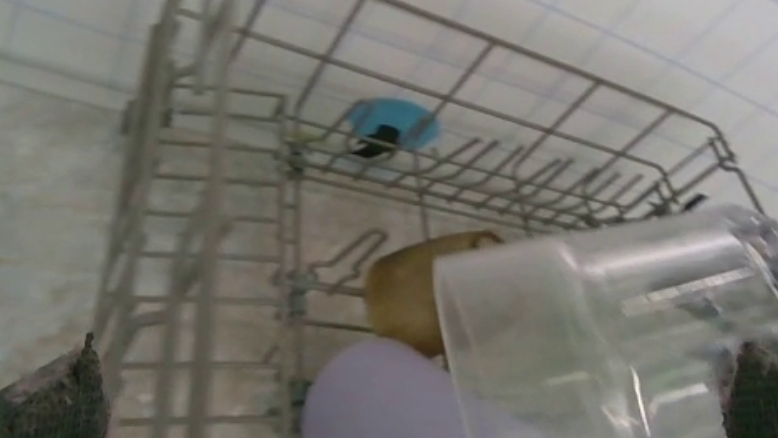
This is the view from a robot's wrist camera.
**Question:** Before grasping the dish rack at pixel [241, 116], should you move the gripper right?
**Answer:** nope

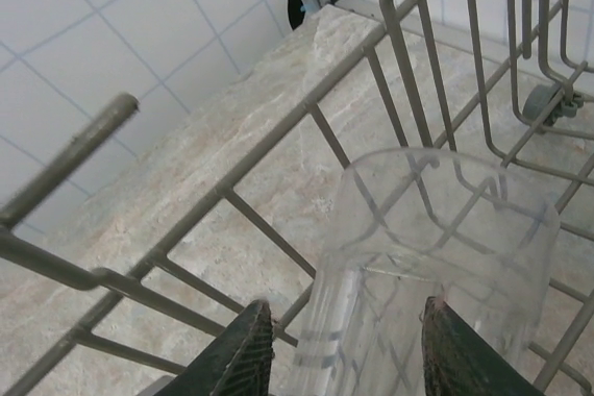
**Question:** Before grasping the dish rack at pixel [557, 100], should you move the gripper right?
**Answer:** yep

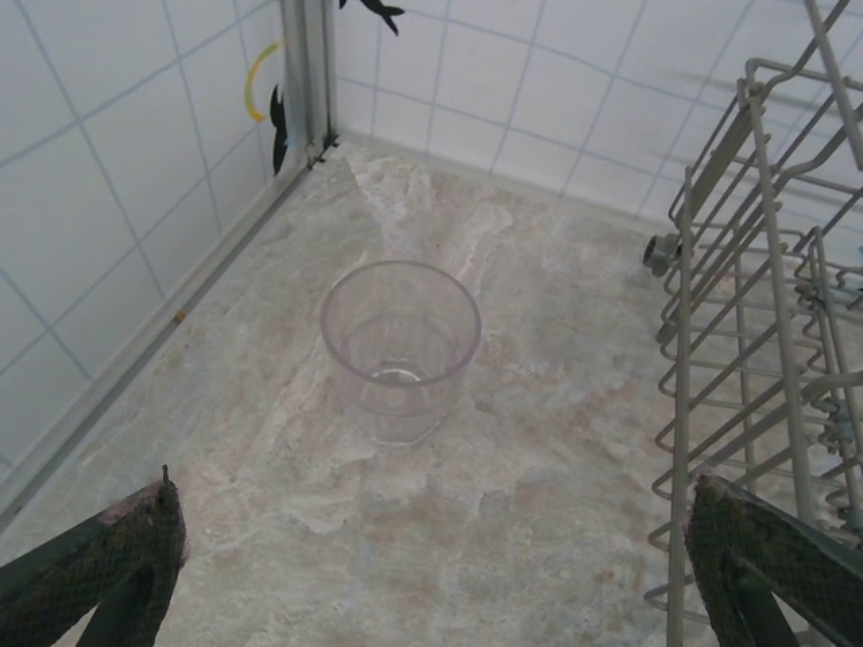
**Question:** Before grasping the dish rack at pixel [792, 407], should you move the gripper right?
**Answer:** yep

